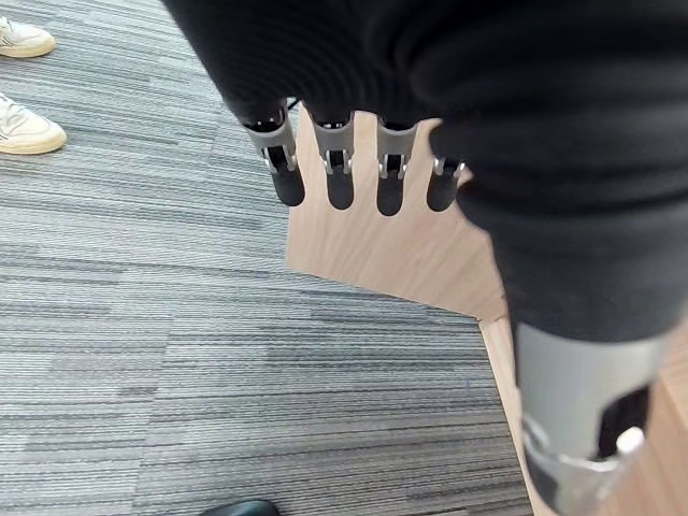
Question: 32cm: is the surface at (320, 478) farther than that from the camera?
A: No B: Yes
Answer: B

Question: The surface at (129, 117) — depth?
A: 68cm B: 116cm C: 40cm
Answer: A

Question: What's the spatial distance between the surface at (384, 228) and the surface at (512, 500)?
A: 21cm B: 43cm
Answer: B

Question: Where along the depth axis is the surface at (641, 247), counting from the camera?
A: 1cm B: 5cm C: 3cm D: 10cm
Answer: B

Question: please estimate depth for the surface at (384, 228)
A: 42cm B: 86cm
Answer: A

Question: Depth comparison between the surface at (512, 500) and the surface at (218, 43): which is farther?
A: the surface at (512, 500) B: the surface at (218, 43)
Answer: A

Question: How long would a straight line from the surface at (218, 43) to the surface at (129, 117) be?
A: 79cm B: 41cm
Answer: A

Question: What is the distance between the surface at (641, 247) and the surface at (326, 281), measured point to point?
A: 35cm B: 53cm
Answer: B

